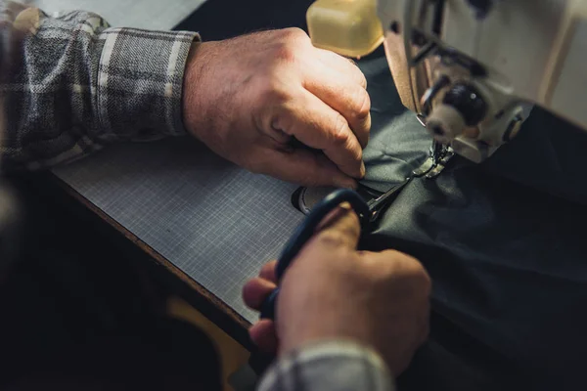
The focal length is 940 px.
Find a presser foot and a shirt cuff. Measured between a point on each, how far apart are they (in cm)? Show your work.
Presser foot: pixel (434, 161), depth ≈ 69.6 cm
Shirt cuff: pixel (142, 82), depth ≈ 72.7 cm
Offset across the image ≈ 23.1 cm
Depth offset = 72.7 - 69.6 = 3.1 cm
Straight-line distance = √(offset across the image² + depth offset²) = √(23.1² + 3.1²) = 23.3 cm
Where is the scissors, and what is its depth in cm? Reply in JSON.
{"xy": [313, 222], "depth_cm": 59.9}
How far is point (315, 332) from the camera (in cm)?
53.7
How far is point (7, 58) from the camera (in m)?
0.722
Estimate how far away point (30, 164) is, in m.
0.745
